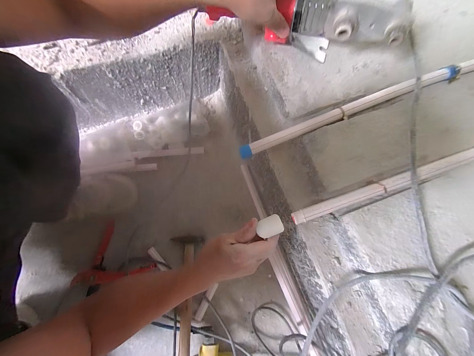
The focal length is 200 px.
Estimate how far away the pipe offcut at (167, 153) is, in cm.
61.7
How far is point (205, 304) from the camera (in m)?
0.52
